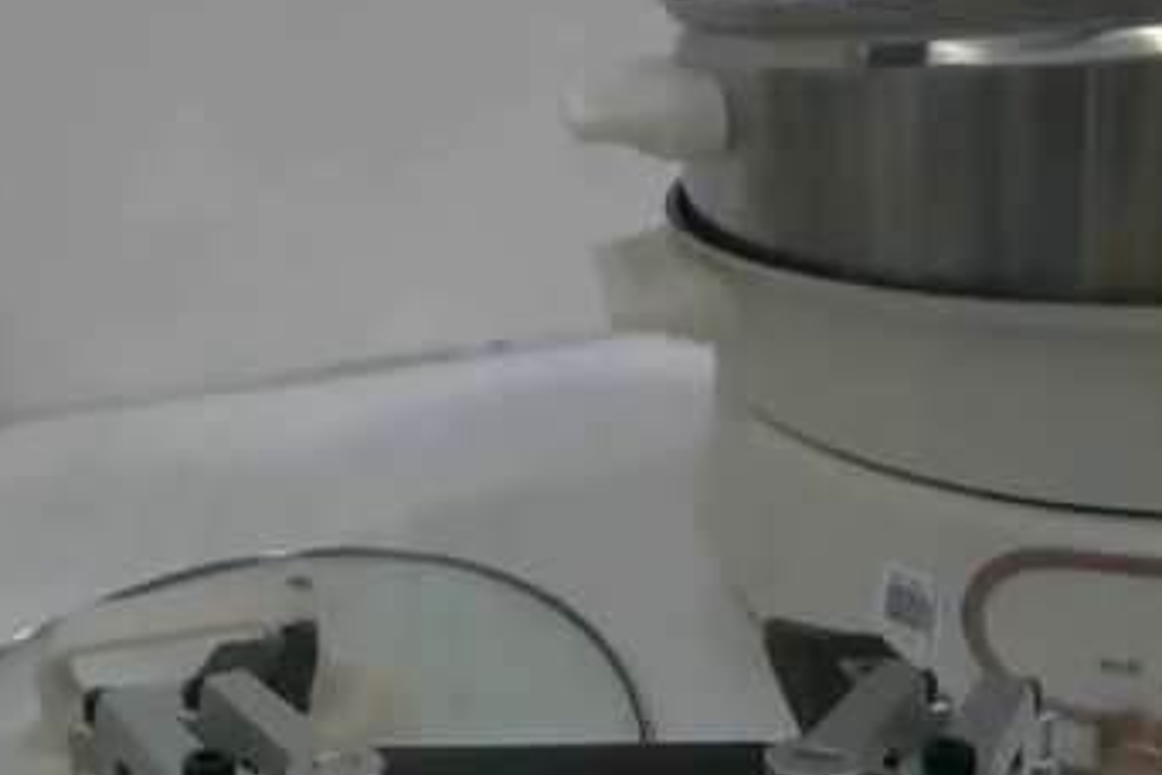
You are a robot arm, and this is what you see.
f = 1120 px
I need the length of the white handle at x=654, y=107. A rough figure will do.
49 mm
